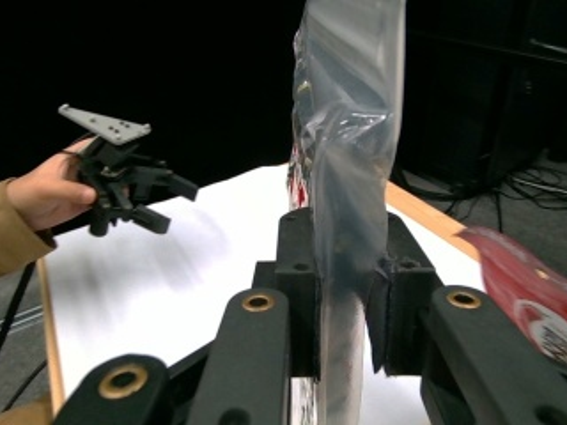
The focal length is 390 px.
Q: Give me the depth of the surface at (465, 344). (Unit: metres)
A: 0.058
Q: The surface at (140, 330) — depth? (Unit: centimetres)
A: 46.9
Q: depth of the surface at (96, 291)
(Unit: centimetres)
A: 52.8
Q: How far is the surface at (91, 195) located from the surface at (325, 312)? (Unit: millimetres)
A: 430
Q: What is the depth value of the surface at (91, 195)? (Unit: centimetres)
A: 44.8
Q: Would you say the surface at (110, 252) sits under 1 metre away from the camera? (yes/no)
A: yes
